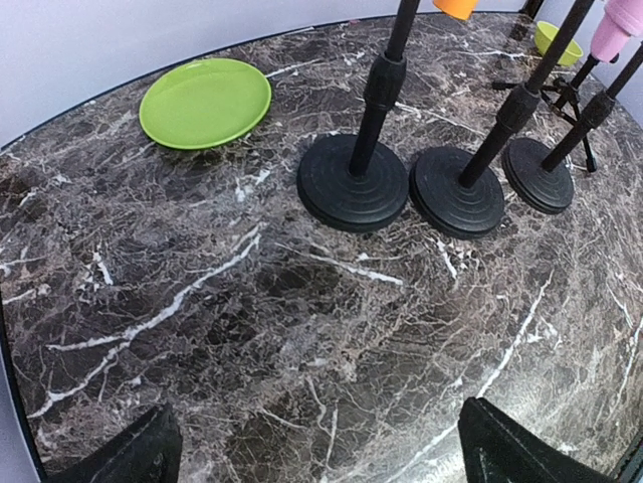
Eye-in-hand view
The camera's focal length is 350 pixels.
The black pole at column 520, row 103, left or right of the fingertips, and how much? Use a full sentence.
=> Measured sideways from the fingers, the position of the black pole at column 520, row 103 is 15.2 cm to the right.
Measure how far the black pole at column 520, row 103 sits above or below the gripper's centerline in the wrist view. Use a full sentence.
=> Aligning the fingers with the black pole at column 520, row 103, as seen in the wrist camera, takes a vertical move of 9.7 cm up.
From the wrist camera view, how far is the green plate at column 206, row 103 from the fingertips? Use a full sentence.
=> The distance separating the green plate at column 206, row 103 from the fingertips is 36.1 cm.
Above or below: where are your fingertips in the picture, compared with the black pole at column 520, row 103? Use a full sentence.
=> In the picture, the fingertips are below the black pole at column 520, row 103.
